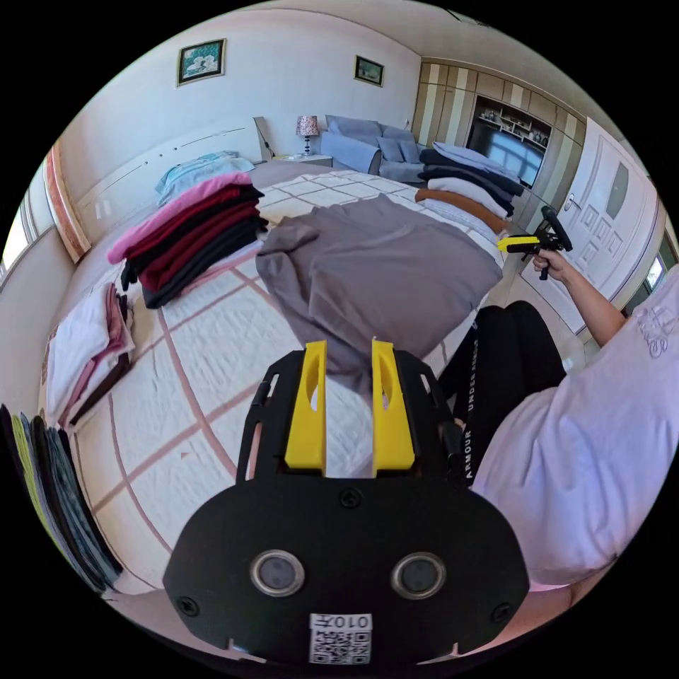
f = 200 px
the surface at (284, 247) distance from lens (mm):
395
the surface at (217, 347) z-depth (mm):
279
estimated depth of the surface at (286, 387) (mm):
89
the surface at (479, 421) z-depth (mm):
321
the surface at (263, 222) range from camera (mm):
391
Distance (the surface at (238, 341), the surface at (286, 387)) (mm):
243
